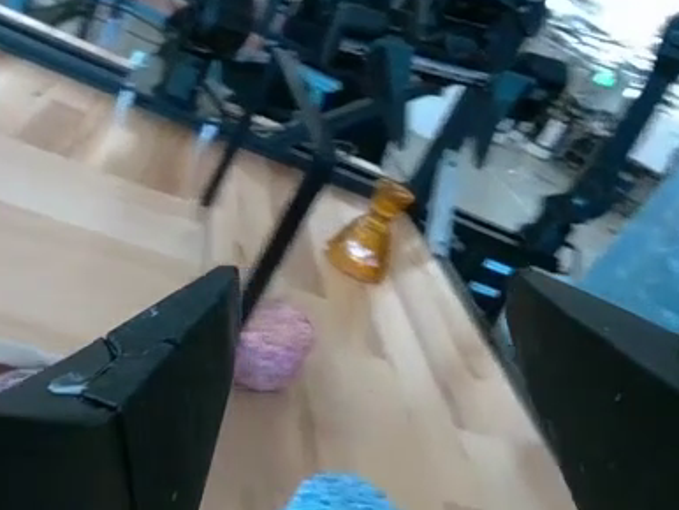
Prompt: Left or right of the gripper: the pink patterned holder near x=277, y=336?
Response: left

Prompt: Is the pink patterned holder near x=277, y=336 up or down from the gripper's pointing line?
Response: down

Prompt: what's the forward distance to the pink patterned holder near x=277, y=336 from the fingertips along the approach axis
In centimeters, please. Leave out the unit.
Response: 20.1

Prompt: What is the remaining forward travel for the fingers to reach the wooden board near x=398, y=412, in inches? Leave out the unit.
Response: 9.0

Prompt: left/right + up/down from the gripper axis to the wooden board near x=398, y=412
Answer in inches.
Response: right by 1.7, down by 8.6

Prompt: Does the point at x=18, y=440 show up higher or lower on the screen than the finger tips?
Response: lower

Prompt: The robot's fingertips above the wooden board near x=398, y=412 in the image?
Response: yes

